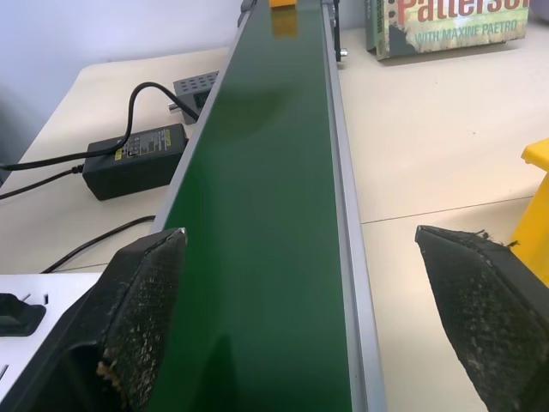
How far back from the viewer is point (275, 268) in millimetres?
138

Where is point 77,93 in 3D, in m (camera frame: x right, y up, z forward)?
(-0.291, 0.168, 0.495)

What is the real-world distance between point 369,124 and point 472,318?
28.8 centimetres

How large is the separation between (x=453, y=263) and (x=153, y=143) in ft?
0.928

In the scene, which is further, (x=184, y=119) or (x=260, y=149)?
(x=184, y=119)

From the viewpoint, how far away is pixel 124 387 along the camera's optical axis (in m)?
0.061

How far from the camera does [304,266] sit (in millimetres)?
137

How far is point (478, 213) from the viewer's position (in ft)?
0.787

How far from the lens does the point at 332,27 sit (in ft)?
1.175

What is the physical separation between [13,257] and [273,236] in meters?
0.246

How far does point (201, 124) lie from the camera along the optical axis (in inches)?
9.00

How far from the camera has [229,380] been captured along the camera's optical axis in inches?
4.25

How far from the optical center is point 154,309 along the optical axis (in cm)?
7.4

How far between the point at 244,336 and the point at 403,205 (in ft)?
0.588

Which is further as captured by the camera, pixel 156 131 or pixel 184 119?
pixel 184 119

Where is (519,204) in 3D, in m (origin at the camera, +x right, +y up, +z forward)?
(0.176, 0.002, 0.241)

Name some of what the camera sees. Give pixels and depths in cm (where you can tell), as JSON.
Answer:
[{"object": "block", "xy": [283, 4]}, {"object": "conveyor", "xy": [265, 215], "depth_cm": 16.0}]

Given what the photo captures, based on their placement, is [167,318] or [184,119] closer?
[167,318]
